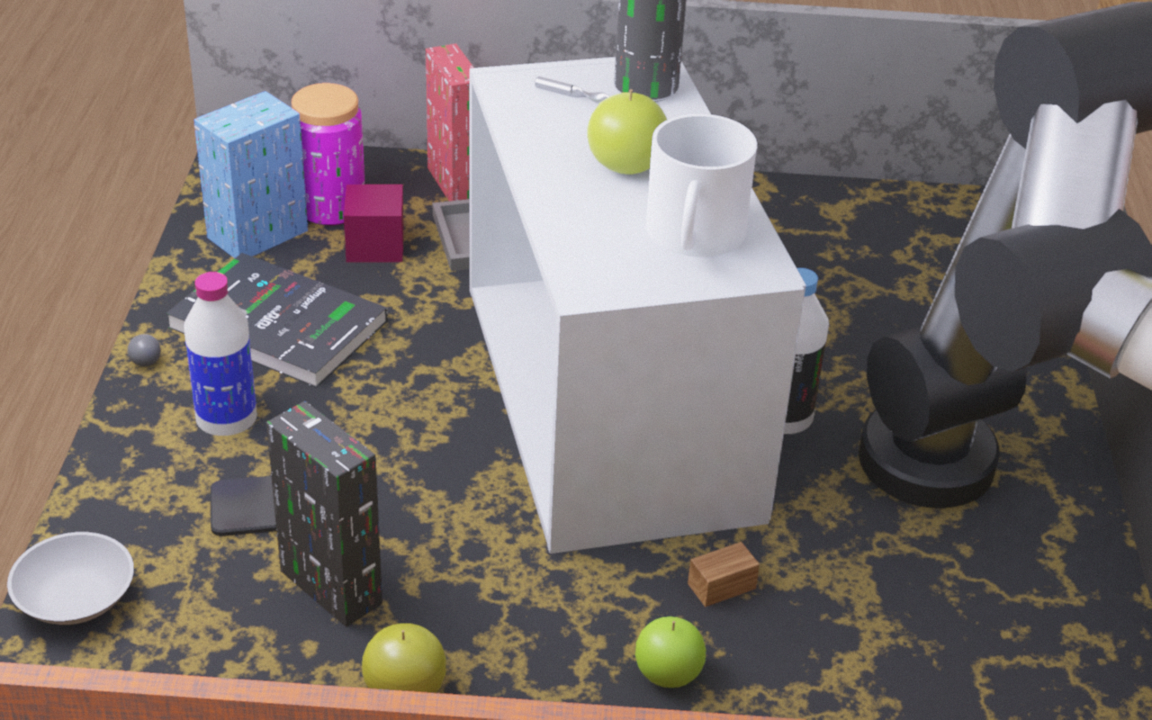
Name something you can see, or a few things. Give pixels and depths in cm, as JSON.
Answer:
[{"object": "jar", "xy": [329, 148], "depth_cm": 196.6}]

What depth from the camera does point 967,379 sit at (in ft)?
5.314

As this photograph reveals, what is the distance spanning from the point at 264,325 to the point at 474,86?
345 millimetres

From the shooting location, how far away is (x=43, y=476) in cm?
281.4

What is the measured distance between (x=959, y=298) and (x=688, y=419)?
1.021 feet

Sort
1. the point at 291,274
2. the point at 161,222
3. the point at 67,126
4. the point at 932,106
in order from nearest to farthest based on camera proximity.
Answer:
the point at 291,274 < the point at 932,106 < the point at 161,222 < the point at 67,126

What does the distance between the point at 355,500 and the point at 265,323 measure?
0.442 meters

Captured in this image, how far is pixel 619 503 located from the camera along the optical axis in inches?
63.42

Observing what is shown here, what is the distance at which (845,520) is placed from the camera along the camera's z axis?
1.682 meters

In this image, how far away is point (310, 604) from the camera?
157.0cm

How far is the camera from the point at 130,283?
10.587 feet

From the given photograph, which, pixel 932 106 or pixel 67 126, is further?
pixel 67 126

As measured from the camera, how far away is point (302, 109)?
195.2 centimetres

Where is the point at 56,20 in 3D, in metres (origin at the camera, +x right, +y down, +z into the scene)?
(-1.198, -0.783, 4.004)

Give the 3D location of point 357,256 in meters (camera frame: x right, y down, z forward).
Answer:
(-0.249, -0.117, 1.978)

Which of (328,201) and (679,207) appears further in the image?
(328,201)

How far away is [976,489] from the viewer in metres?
1.695

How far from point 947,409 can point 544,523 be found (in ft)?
1.289
